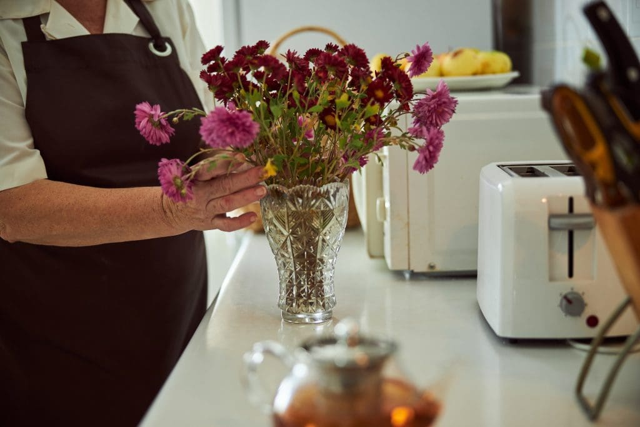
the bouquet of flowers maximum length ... 0.41m
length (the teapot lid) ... 0.09m
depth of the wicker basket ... 2.39m
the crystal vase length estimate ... 0.19m
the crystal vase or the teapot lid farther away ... the crystal vase
